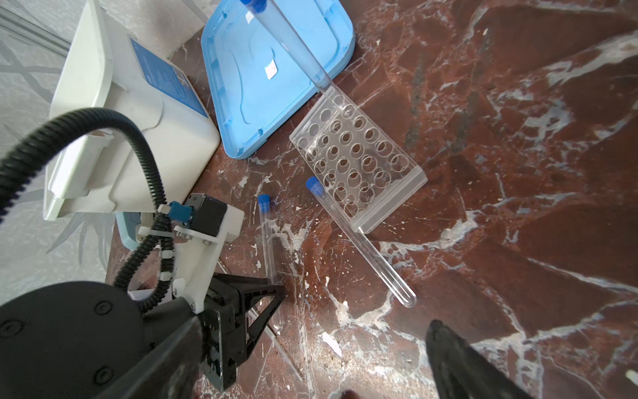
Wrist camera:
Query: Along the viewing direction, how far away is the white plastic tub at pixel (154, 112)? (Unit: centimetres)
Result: 30.5 centimetres.
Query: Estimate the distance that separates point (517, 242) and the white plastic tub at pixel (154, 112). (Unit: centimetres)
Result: 41.7 centimetres.
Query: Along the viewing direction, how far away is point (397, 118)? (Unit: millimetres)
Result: 234 millimetres.
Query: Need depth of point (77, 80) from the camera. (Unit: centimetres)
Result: 46.0 centimetres.
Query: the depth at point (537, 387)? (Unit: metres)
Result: 0.152 metres.
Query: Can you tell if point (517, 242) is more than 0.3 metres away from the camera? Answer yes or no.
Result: No.
